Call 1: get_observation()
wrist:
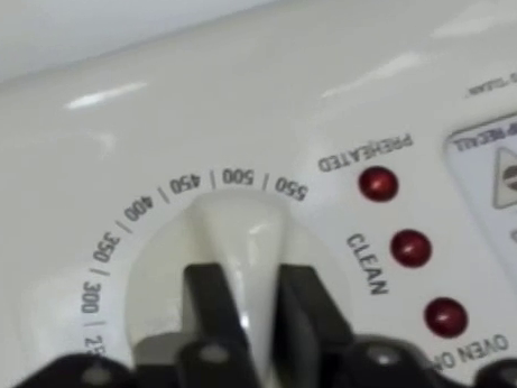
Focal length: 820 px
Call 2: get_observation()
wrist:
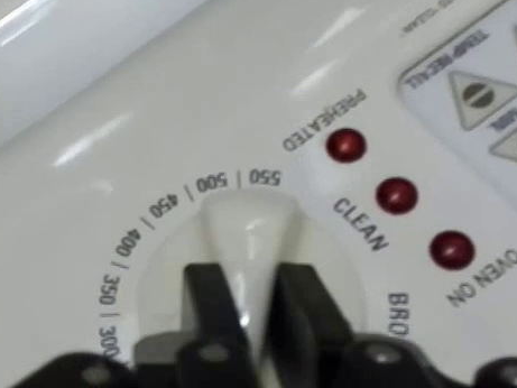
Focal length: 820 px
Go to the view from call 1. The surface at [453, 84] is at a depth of 23 centimetres.
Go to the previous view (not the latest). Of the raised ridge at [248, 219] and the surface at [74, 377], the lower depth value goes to the surface at [74, 377].
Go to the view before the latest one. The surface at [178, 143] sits 21 centimetres from the camera.
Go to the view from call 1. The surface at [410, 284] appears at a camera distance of 20 centimetres.
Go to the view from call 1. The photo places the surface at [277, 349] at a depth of 17 centimetres.
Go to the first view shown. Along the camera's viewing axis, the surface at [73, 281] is 19 centimetres out.
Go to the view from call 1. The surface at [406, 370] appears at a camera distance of 13 centimetres.
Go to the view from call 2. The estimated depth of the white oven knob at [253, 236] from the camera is 19 centimetres.
